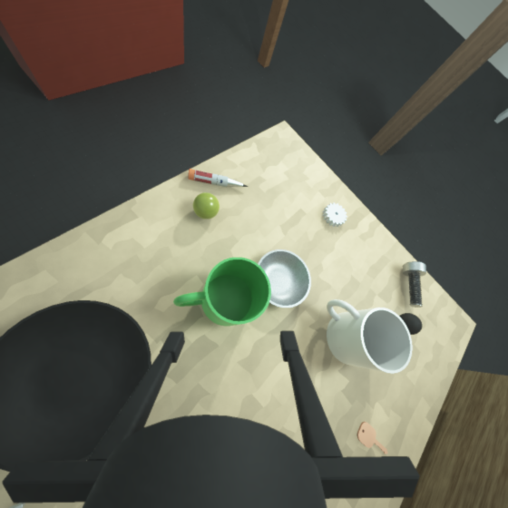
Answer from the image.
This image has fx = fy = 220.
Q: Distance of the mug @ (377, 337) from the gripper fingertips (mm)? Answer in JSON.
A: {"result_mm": 328}
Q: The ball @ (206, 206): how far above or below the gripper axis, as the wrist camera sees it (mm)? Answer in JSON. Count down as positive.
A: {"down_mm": -55}
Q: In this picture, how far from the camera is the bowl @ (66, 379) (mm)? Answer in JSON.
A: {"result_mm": 262}
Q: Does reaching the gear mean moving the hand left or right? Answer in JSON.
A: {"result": "right"}
